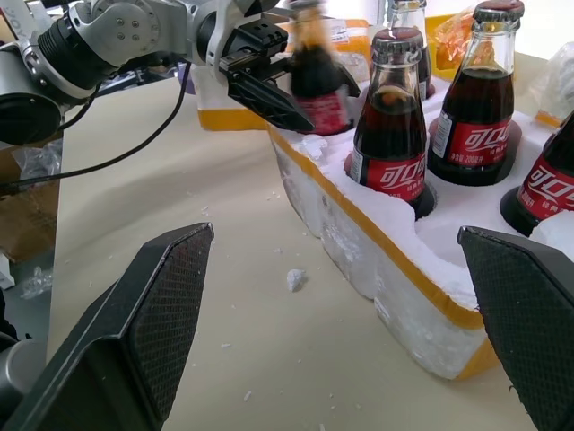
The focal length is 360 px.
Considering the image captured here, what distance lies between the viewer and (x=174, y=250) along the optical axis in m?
0.077

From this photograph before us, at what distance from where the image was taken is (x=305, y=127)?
28.3 centimetres

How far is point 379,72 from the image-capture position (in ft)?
0.681

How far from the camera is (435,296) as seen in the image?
174 mm

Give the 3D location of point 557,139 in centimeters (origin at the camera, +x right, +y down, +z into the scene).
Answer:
(15.2, -4.2, 19.6)

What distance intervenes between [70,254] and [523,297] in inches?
16.24

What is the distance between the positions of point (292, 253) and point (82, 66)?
244 millimetres

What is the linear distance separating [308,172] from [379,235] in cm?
9.2

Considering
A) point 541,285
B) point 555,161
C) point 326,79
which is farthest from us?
point 326,79

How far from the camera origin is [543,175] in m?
0.203

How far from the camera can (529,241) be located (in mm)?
80

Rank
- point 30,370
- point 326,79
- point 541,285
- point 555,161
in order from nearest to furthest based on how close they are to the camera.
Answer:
1. point 541,285
2. point 555,161
3. point 326,79
4. point 30,370

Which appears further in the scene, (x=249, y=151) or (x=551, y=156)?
(x=249, y=151)

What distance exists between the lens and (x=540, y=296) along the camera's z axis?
0.221 ft

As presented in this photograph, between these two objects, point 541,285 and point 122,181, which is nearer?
point 541,285

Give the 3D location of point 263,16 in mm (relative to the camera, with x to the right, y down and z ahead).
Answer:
(-18, -171, 303)

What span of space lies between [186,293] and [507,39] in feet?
0.842

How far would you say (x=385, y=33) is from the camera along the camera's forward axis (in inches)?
8.02

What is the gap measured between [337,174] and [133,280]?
7.79 inches

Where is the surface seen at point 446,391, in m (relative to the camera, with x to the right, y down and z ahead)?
(0.106, 0.114, 0.229)

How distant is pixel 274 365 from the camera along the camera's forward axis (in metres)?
0.256

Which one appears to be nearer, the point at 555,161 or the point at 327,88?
the point at 555,161
